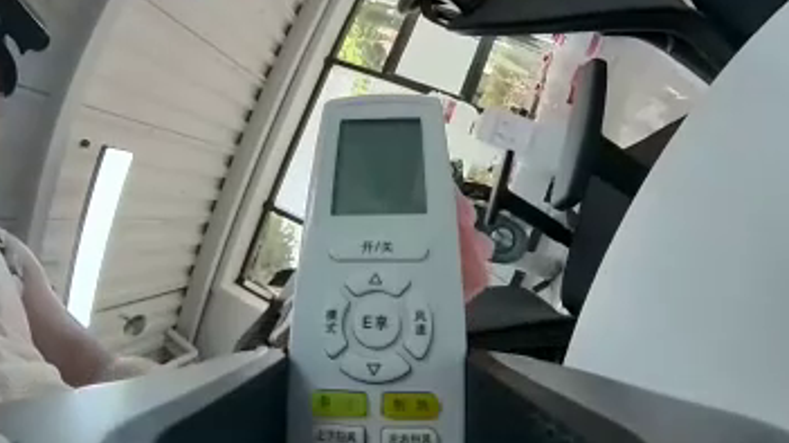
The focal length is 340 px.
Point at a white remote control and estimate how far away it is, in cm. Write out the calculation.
Position in the image: (376, 324)
Edges: (293, 321), (464, 321)
Apparent size = 464 − 293 = 171 px
Physical size ≈ 4.9 cm
Distance = focal length × physical size / apparent size = 340 × 4.9 / 171 = 9.7 cm
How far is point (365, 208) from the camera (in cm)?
10.1
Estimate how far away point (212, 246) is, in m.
3.27
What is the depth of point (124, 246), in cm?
233.6
